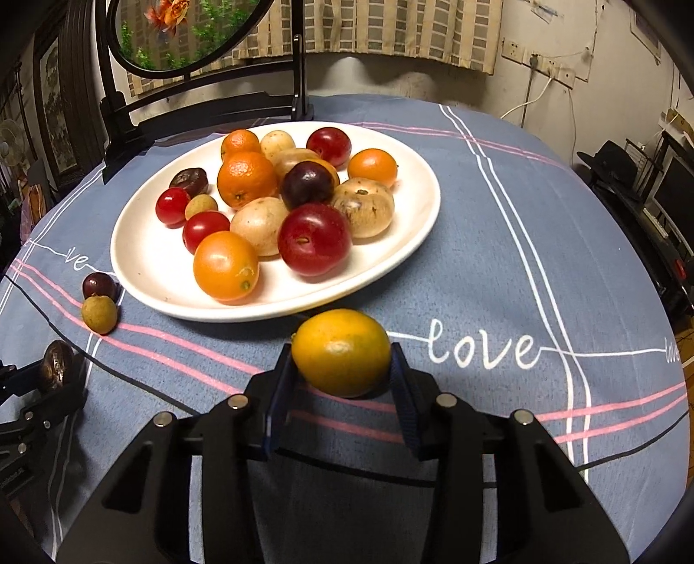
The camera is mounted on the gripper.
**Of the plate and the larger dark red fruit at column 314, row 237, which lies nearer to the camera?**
the larger dark red fruit

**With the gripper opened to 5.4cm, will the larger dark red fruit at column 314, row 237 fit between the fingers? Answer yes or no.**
yes

